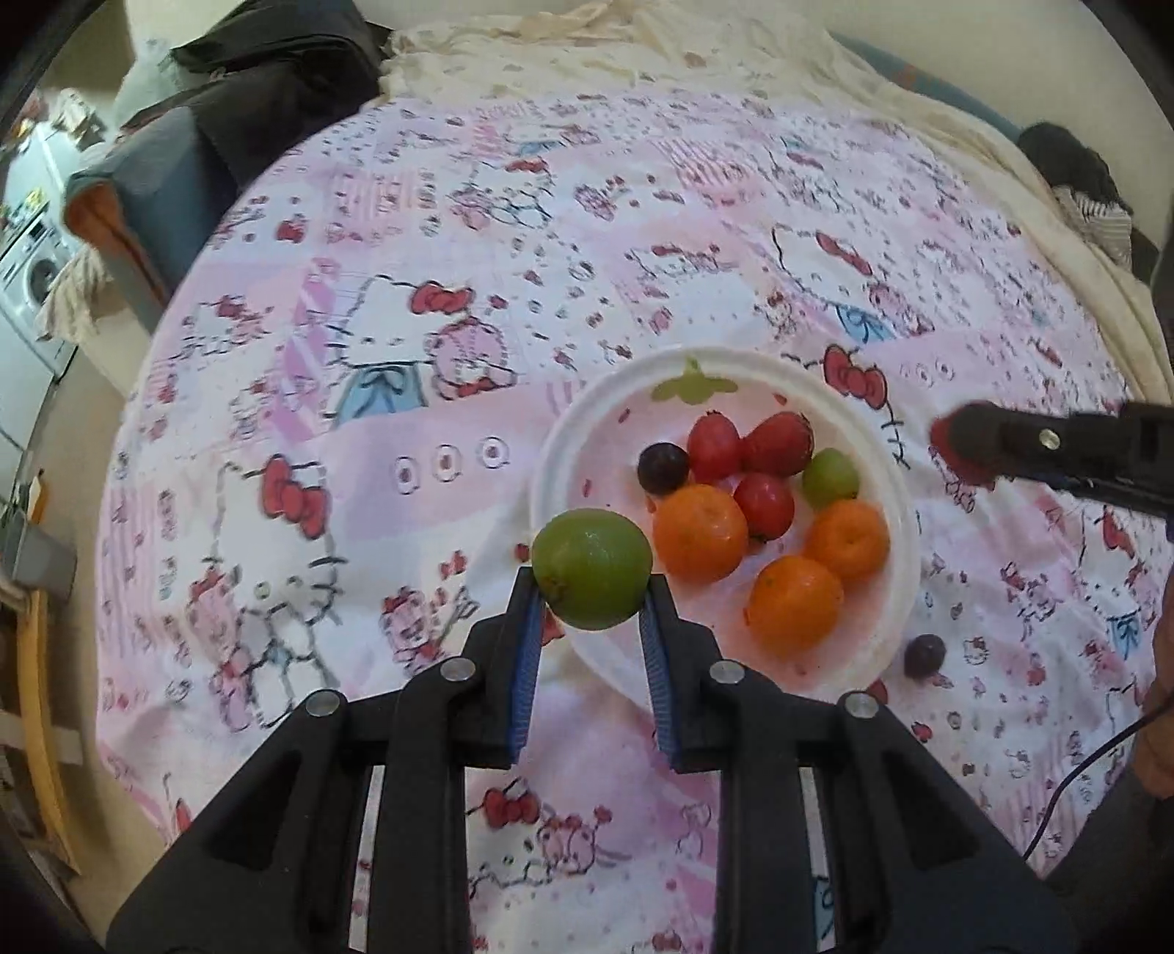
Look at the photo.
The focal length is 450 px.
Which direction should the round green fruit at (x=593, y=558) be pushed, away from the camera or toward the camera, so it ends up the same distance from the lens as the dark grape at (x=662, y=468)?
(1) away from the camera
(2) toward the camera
1
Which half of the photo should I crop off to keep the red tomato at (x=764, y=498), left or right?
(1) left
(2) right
1
